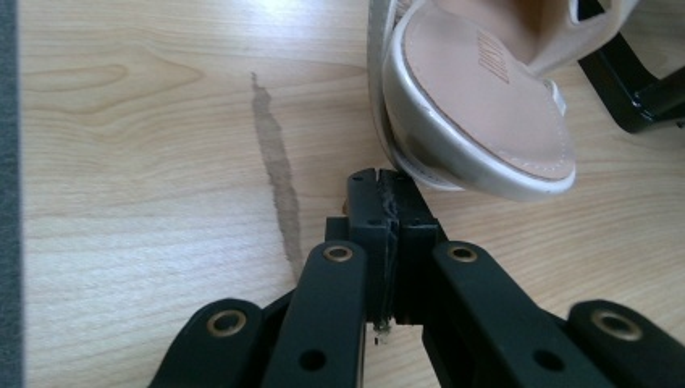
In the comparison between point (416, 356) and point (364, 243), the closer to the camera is point (364, 243).
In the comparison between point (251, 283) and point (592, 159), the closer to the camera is point (251, 283).
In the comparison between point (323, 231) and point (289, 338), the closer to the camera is point (289, 338).
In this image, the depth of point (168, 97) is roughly 12.4 cm.
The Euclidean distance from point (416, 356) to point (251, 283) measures 6.0 cm.
